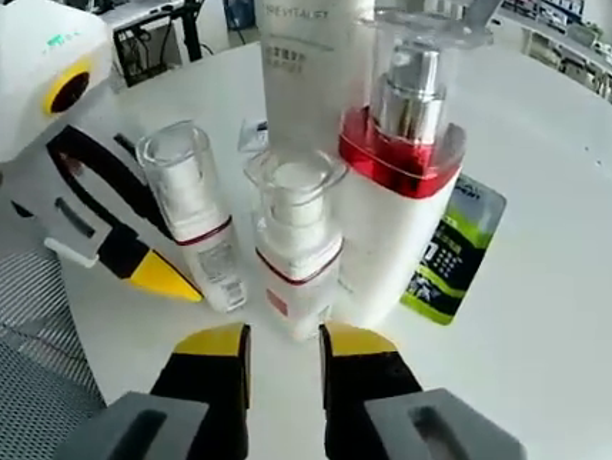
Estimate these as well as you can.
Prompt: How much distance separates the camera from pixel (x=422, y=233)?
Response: 10.5 cm.

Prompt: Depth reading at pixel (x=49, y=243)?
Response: 10.9 cm.

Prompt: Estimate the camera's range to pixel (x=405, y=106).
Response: 7.7 cm.

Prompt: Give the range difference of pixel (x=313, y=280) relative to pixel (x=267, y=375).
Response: -4.4 cm.

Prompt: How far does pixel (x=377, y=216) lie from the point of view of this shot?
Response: 9.9 cm.

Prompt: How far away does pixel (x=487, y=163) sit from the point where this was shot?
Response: 28.2 cm.

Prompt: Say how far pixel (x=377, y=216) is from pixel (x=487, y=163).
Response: 26.2 cm.

